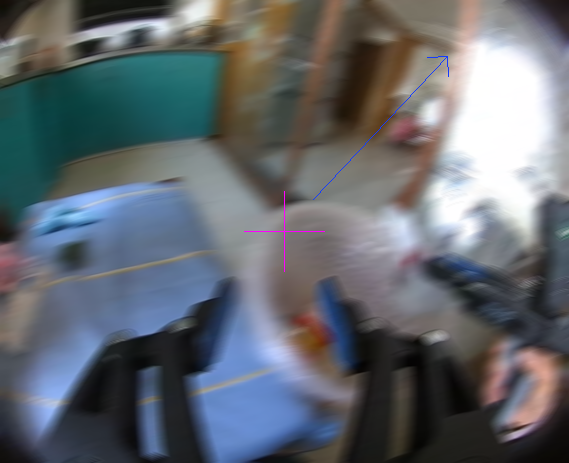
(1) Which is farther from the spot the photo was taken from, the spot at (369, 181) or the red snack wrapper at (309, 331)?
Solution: Given the spot at (369, 181) and the red snack wrapper at (309, 331), the farther one from the lens is the spot at (369, 181).
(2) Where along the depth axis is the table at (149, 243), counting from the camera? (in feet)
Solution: In this image, the depth of the table at (149, 243) is roughly 0.9 ft.
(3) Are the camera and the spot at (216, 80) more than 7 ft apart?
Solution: No
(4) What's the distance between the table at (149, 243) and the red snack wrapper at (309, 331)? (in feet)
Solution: Measured point to point, the table at (149, 243) and the red snack wrapper at (309, 331) are 0.8 ft apart.
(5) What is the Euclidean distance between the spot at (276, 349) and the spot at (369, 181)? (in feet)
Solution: The distance from the spot at (276, 349) to the spot at (369, 181) is 6.5 ft.
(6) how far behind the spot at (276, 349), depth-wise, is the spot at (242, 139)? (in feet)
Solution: From the viewpoint, the spot at (242, 139) is farther than the spot at (276, 349) by approximately 3.7 ft.
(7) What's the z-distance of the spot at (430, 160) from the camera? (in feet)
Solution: The spot at (430, 160) sits 1.4 ft from the camera.
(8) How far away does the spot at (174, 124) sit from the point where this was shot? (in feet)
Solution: The camera depth at the spot at (174, 124) is 4.7 ft.
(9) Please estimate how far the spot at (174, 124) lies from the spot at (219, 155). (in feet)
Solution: As the crow flies, the spot at (174, 124) to the spot at (219, 155) is 1.5 ft.
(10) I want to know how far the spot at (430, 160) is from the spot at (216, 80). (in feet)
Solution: The direct distance between the spot at (430, 160) and the spot at (216, 80) works out to 5.2 ft.
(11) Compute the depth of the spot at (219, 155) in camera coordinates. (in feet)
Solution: The spot at (219, 155) sits 5.0 ft from the camera.
